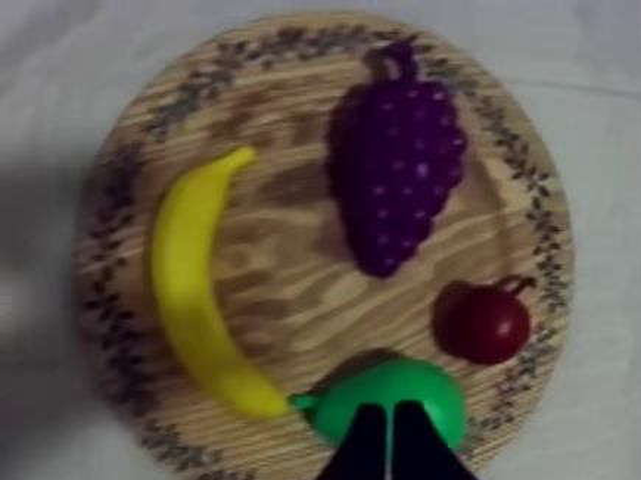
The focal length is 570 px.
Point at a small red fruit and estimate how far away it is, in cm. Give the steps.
Position in the image: (488, 320)
Opposite edges: (442, 321), (529, 321)
Size in pixels = 529 − 442 = 87 px
Physical size ≈ 5.6 cm
Distance from the camera = focal length × physical size / size in pixels = 570 × 5.6 / 87 = 36.7 cm
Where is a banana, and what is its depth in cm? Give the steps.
Position in the image: (217, 364)
Opposite edges: (197, 168), (227, 402)
Size in pixels = √((227 − 197)² + (402 − 168)²) = 236 px
Physical size ≈ 13.6 cm
Distance from the camera = focal length × physical size / size in pixels = 570 × 13.6 / 236 = 32.8 cm
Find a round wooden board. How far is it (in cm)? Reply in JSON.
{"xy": [251, 92], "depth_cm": 33.8}
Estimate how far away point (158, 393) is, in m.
0.317
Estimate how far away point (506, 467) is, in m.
0.388
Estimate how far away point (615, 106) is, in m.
0.428
